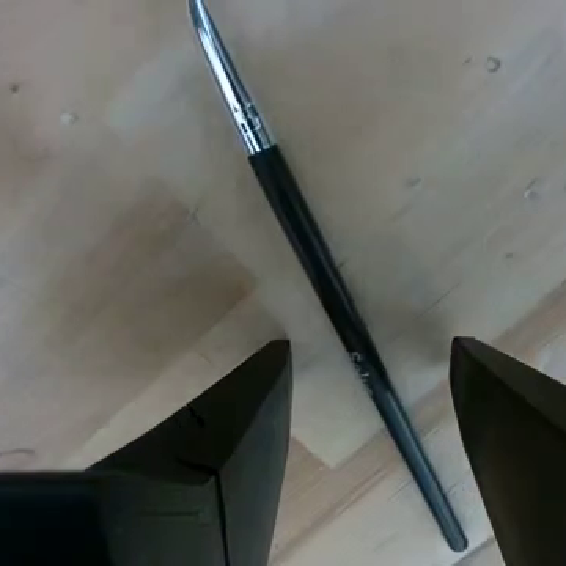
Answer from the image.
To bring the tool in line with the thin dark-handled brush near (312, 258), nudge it left.
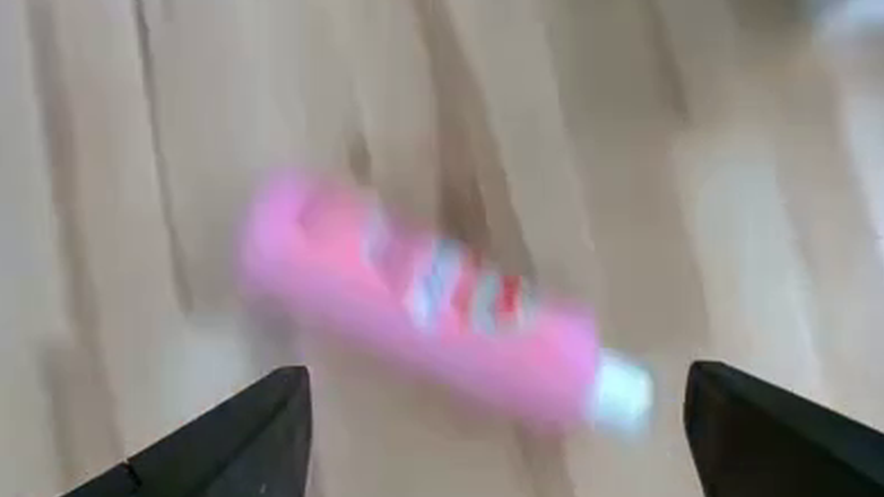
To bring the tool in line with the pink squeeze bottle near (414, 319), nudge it left.
